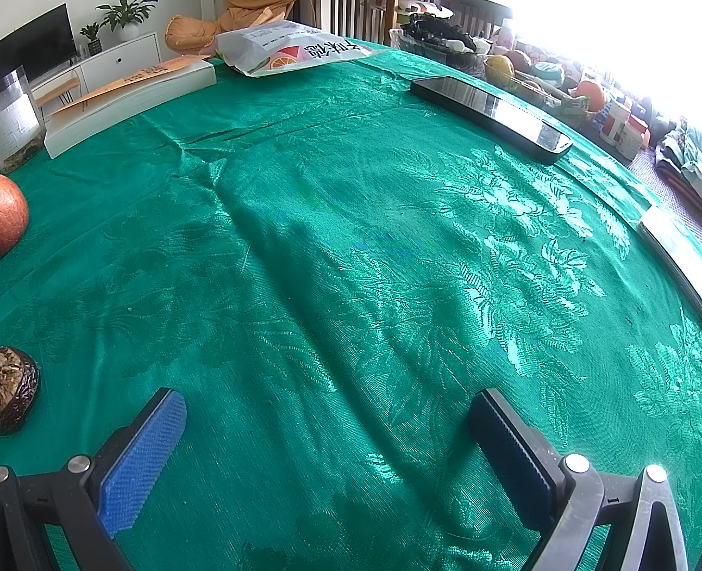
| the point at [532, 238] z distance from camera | 17.0 cm. |
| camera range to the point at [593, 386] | 11.7 cm. |
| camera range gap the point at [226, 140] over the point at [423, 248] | 5.9 cm. |
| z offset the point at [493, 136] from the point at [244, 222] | 8.3 cm. |
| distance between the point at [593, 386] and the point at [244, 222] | 18.7 cm. |
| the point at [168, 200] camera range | 17.4 cm. |
